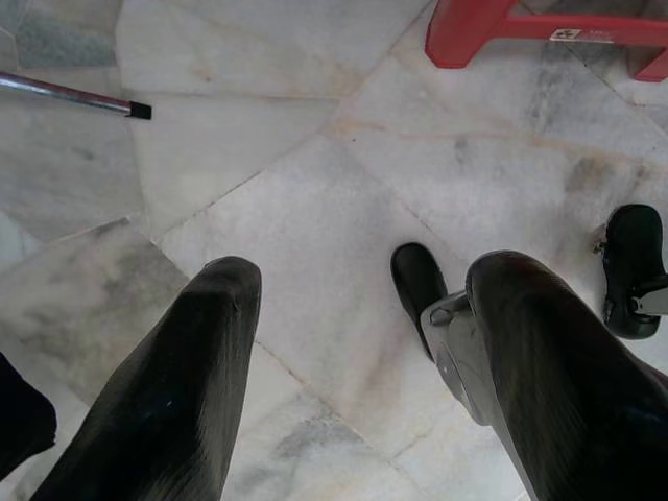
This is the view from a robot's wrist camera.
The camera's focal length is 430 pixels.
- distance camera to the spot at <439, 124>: 62.8 cm.
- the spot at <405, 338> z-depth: 66.3 cm.
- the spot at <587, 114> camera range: 61.7 cm.
